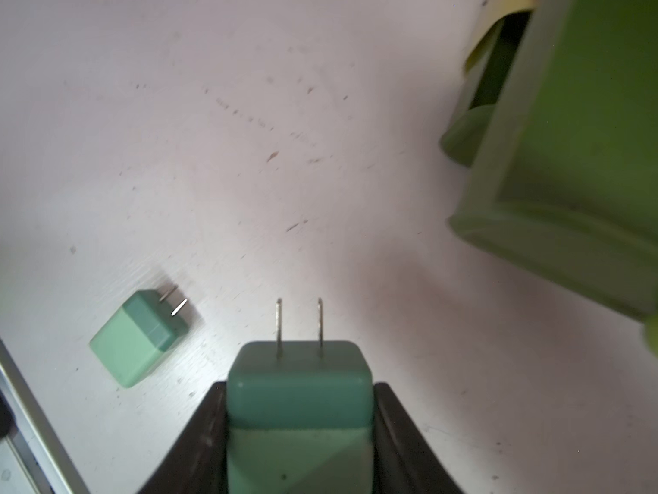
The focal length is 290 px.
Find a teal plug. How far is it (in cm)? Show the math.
Pixel: (298, 395)
Edge pixels: (226, 396), (373, 396)
Span in the image = 373 - 226 = 147 px
True span ≈ 3.8 cm
Depth = focal length × true span / span in the image = 290 × 3.8 / 147 = 7.5 cm
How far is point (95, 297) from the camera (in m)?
0.207
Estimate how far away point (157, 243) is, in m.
0.213
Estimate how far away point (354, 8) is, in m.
0.244
